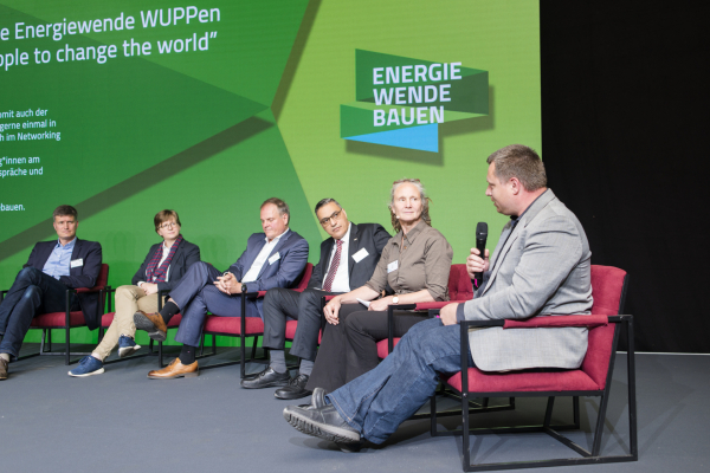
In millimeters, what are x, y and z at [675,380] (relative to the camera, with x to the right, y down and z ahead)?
(1903, 855, 3379)

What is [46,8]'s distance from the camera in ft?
17.2

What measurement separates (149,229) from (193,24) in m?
1.85

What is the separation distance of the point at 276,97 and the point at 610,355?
3.62 metres

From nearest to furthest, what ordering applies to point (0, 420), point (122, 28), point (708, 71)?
1. point (0, 420)
2. point (708, 71)
3. point (122, 28)

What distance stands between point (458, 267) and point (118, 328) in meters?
2.35

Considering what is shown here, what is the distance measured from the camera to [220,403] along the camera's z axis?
2945 millimetres

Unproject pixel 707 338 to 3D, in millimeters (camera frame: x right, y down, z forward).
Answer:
(2606, 758, 4207)

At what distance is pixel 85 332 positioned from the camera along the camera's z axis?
5148mm

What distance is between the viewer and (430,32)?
4.50 m

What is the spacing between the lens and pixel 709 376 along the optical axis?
3463 mm

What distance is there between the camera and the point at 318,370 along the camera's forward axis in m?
2.79

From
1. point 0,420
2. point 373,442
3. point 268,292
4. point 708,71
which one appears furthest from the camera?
point 708,71

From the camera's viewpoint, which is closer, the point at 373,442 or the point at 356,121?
the point at 373,442

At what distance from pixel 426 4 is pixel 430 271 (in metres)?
2.63

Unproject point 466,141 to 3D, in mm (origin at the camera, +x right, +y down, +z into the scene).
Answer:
(869, -740, 4414)

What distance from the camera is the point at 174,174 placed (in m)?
4.98

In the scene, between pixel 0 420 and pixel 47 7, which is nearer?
pixel 0 420

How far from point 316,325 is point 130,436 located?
1.17m

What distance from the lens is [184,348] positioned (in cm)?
369

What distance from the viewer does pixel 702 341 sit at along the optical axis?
4215mm

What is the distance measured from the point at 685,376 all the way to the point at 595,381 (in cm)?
196

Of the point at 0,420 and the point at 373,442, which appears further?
the point at 0,420
